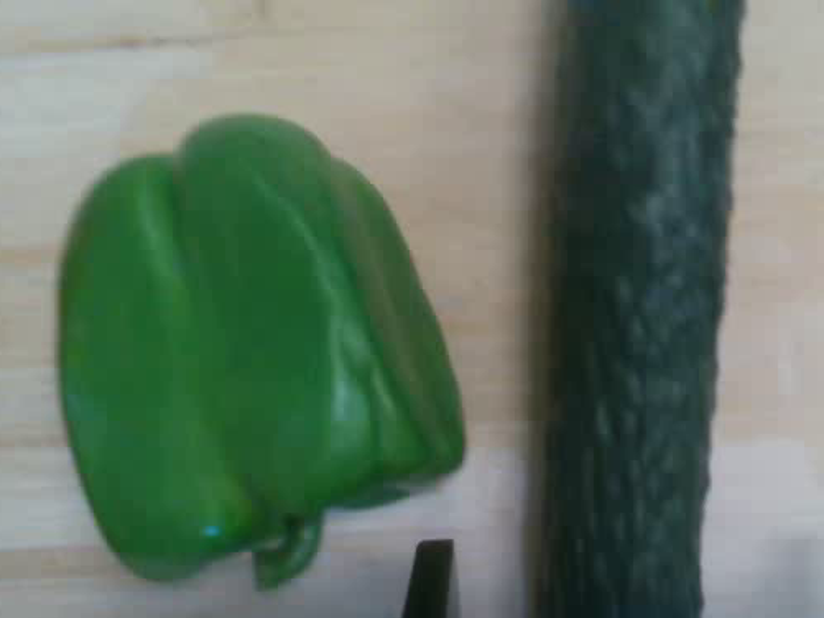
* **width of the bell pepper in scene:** 0.077 m
